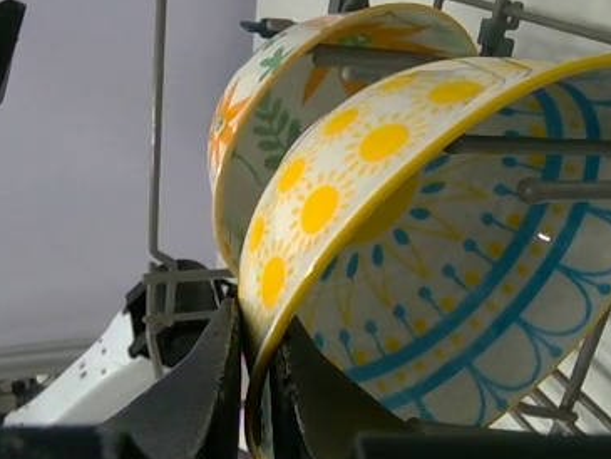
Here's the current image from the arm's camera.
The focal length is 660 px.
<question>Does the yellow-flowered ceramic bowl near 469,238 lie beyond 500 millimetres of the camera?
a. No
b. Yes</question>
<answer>a</answer>
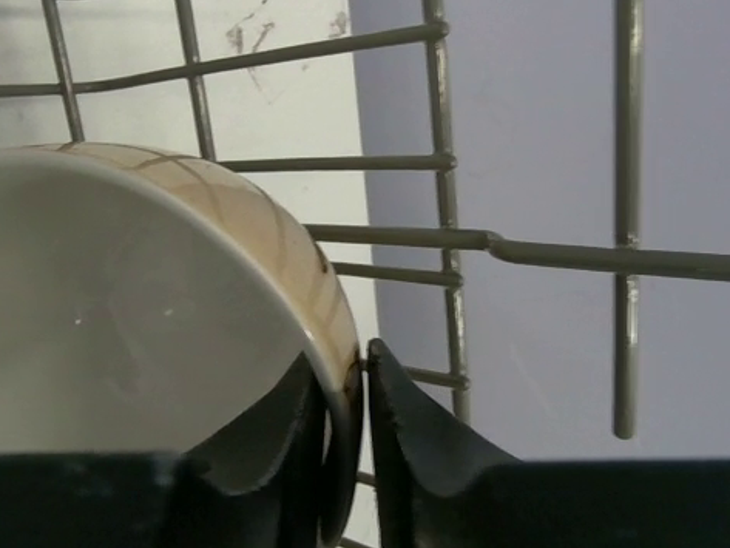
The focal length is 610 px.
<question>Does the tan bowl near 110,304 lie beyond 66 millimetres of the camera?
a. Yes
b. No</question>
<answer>a</answer>
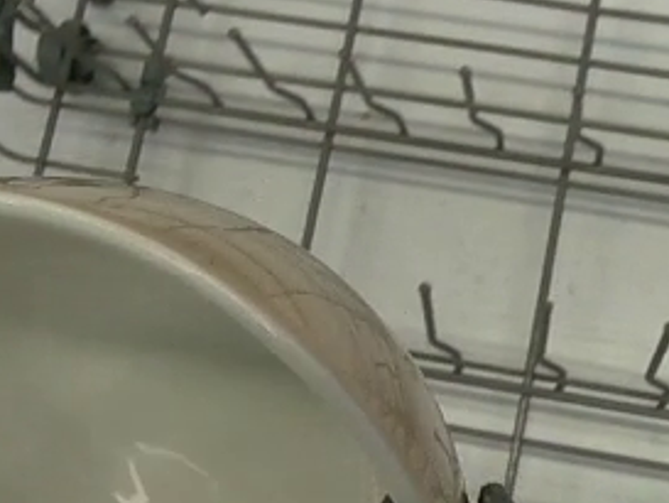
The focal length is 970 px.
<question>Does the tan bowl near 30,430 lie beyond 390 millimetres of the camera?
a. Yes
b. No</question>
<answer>b</answer>
